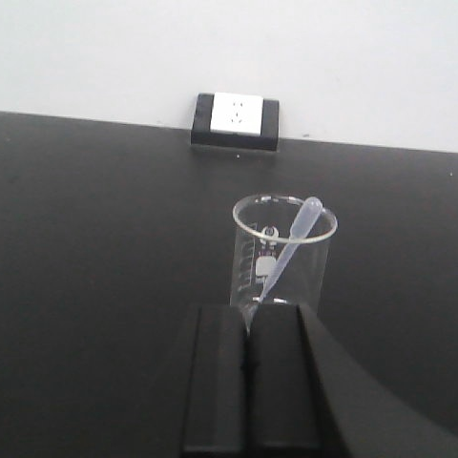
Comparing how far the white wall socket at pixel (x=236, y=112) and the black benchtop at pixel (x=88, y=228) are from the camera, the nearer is the black benchtop.
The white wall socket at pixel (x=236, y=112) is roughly 85 mm across.
